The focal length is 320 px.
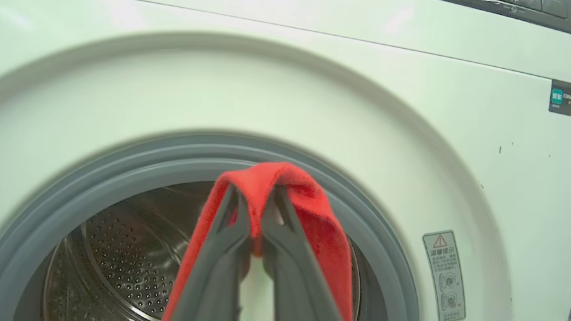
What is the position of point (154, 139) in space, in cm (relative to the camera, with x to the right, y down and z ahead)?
(-9.2, -1.5, 21.8)

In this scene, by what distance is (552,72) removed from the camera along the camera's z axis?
229 mm

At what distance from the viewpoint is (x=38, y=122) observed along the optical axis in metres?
0.207

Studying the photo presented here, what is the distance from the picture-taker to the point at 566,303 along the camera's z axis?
26.7cm

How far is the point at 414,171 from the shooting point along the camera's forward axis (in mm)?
250

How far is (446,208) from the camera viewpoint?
0.258 metres

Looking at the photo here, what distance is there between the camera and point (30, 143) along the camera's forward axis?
0.207 meters

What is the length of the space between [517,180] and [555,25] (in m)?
0.114

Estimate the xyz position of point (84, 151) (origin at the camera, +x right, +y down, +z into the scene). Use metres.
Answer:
(-0.138, -0.006, 0.209)

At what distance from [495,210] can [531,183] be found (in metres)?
0.033

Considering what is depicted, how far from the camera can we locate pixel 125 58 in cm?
20.5

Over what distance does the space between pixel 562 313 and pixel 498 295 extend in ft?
0.192

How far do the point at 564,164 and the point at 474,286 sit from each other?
11.8 centimetres

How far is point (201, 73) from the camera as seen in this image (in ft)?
0.705
